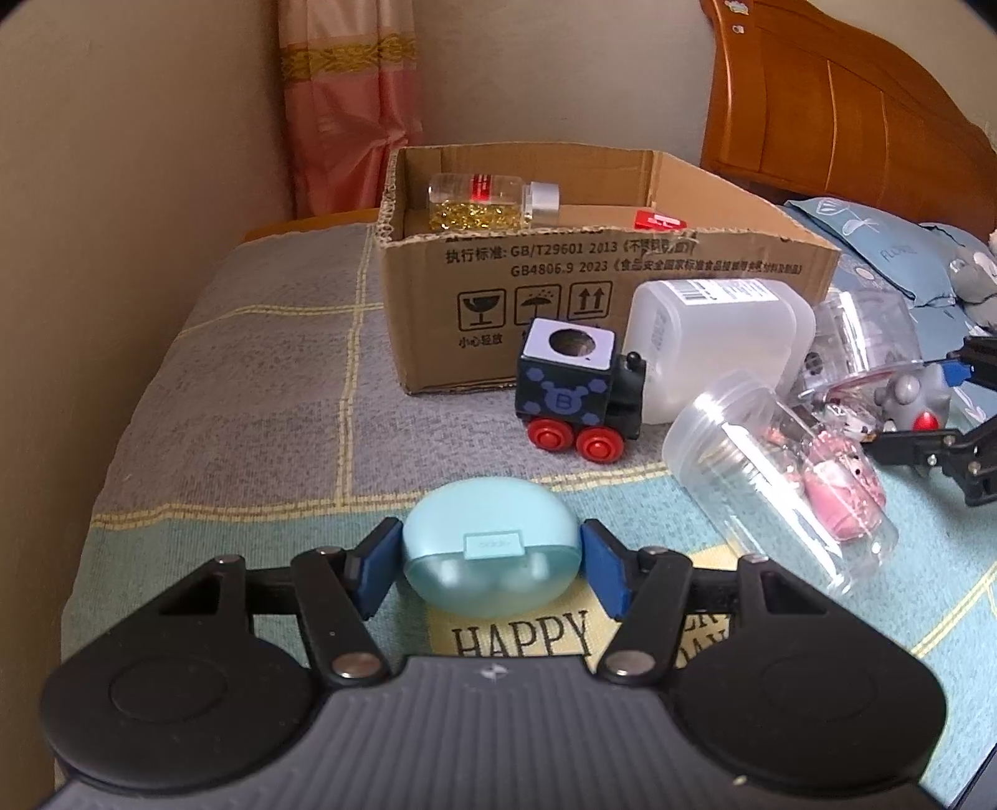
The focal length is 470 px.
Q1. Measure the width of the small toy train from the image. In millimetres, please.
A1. 48 millimeters or so.

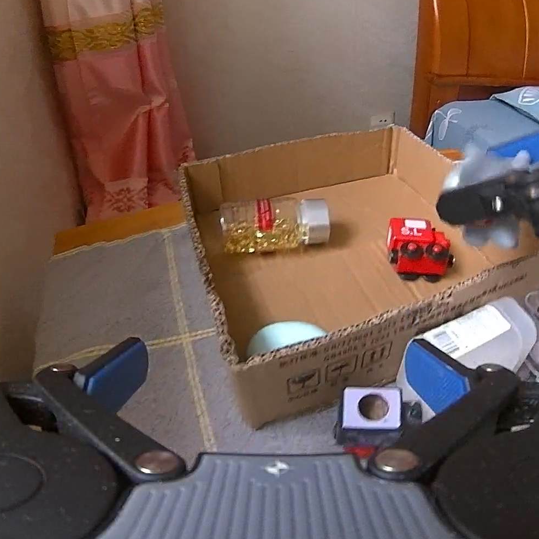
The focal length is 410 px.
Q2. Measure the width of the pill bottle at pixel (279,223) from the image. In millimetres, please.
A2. 46 millimeters or so.

